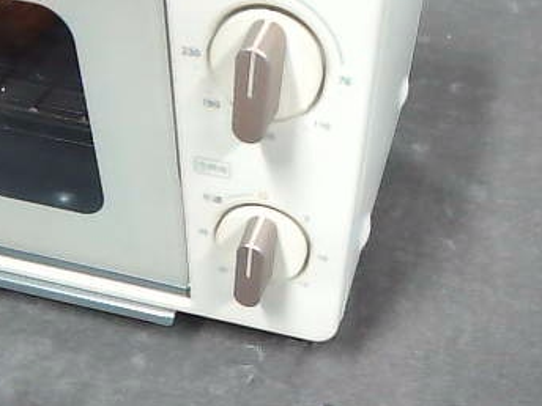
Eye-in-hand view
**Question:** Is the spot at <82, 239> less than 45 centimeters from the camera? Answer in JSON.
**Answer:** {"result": true}

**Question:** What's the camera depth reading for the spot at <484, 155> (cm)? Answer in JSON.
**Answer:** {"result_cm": 45.3}

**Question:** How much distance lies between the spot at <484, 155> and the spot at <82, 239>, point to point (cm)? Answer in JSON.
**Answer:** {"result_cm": 26.8}

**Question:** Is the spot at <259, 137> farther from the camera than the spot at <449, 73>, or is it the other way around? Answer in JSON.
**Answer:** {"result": "spot at <449, 73>"}

